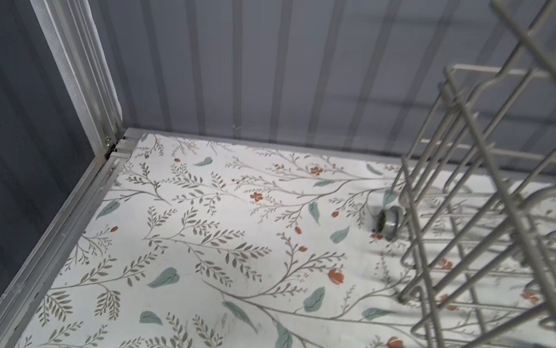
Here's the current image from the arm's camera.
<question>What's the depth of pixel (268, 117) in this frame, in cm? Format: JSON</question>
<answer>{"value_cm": 45.4}</answer>
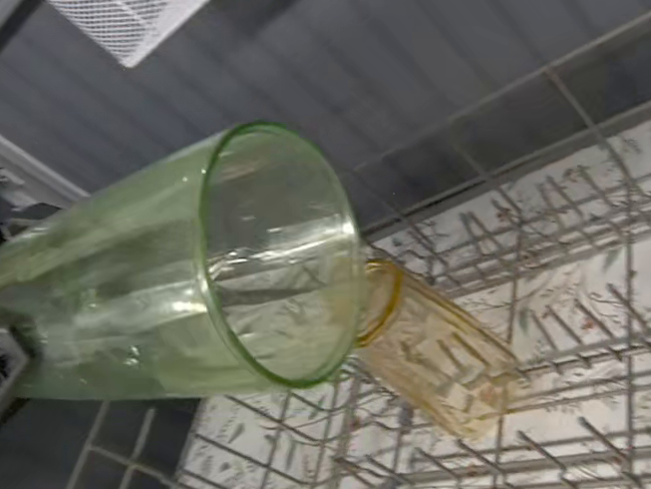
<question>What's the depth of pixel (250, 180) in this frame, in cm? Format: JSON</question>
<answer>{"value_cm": 24.0}</answer>
